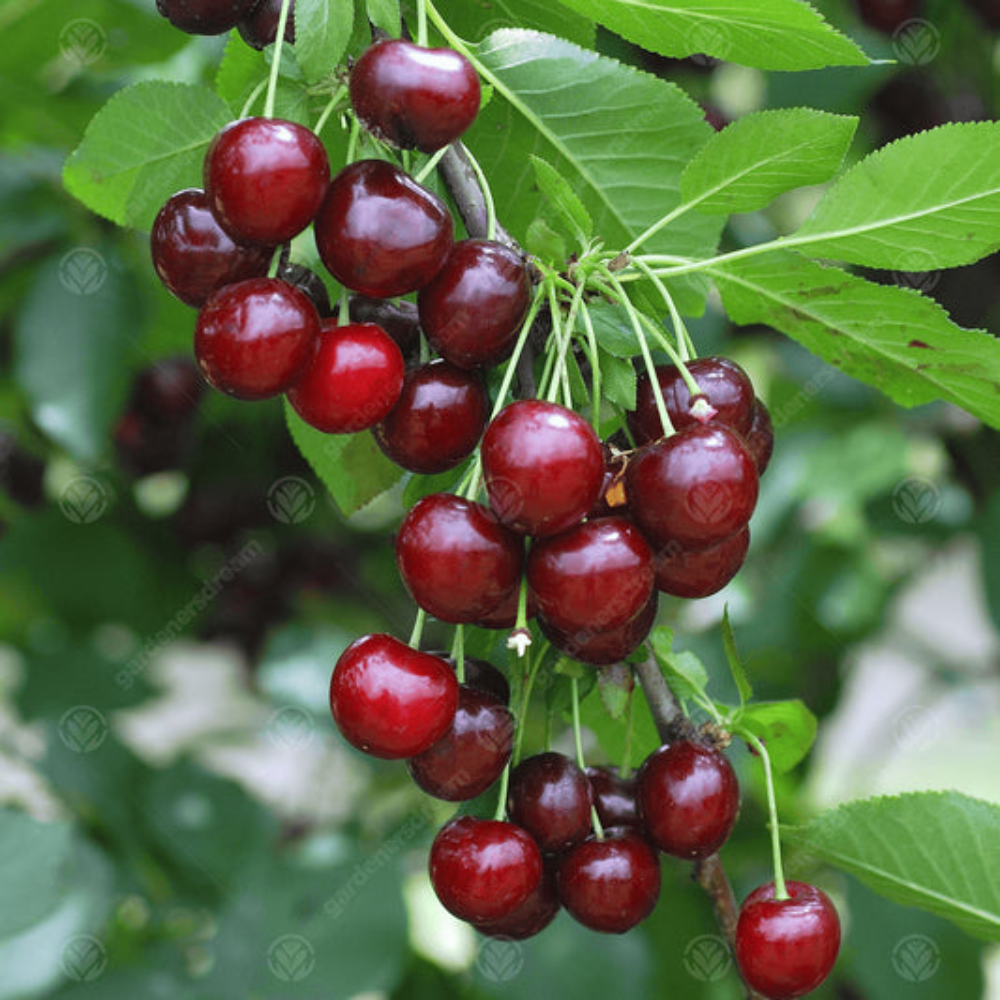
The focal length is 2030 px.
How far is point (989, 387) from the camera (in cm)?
35.7
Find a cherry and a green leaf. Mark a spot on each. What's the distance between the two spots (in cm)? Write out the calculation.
Cherry: at (381, 229), depth: about 31.8 cm
Green leaf: at (766, 158), depth: about 35.0 cm
Offset in the image plane: about 6.7 cm
Depth offset = 35.0 - 31.8 = 3.2 cm
Straight-line distance = sqrt(offset in the image plane^2 + depth offset^2) = sqrt(6.7^2 + 3.2^2) = 7.4 cm
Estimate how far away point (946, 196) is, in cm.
34.3
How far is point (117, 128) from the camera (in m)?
0.363
